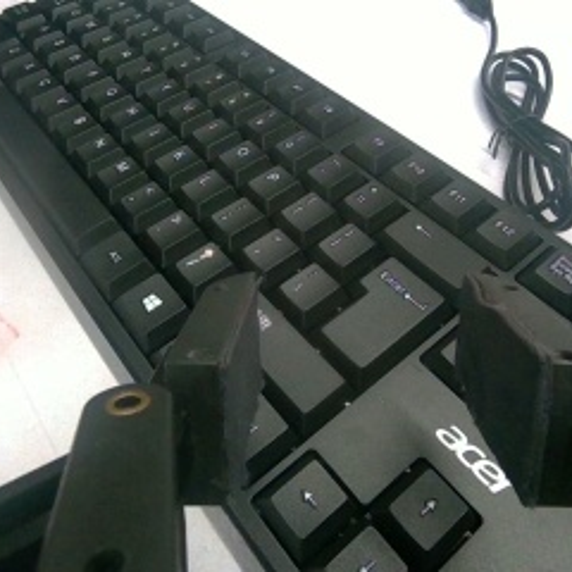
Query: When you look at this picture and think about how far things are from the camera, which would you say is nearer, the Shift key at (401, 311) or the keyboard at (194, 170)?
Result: Shift key
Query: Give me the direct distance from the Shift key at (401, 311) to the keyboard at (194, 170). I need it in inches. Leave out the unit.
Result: 3.6
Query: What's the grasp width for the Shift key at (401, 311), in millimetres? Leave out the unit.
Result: 20
